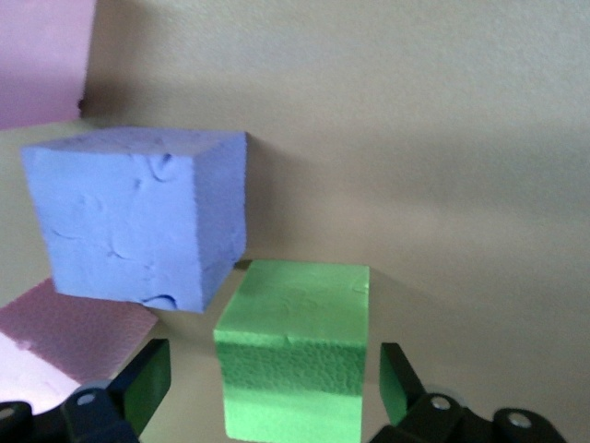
### Quick one: depth of the spot at column 37, row 294, in centimetres? Answer in a sentence.
In camera coordinates, the spot at column 37, row 294 has a depth of 17.8 centimetres.

### What's the camera depth reading for the purple block @ column 138, row 217, in centimetres? Answer in a sentence.
From where the picture was taken, the purple block @ column 138, row 217 is about 12.2 centimetres away.

### From the camera, how far is the spot at column 189, row 278, in centimetres? Answer in a sentence.
The z-distance from the camera to the spot at column 189, row 278 is 12.9 centimetres.

